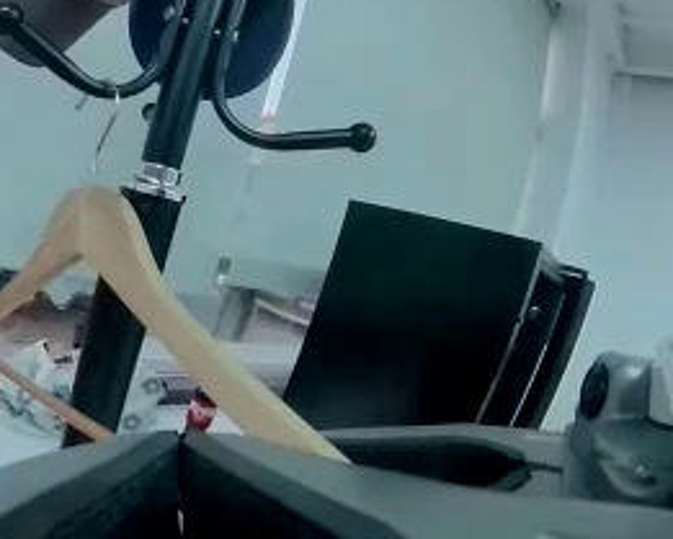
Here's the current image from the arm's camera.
Input: please estimate depth for the point at (375,96)
Use cm. No need to be exact. Answer in JSON.
Output: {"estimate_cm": 108}
Input: Measure the point at (375,96) to the point at (76,86), straight line. Use cm. No need to be exact. Answer in JSON.
Output: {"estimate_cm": 101}
Input: What depth would a depth sensor at the camera report for the point at (145,37) (cm)? No need to be exact. Answer in JSON.
Output: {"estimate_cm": 23}
Input: how about the point at (287,104), is it farther than 50cm from the camera
Answer in JSON.
Output: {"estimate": true}
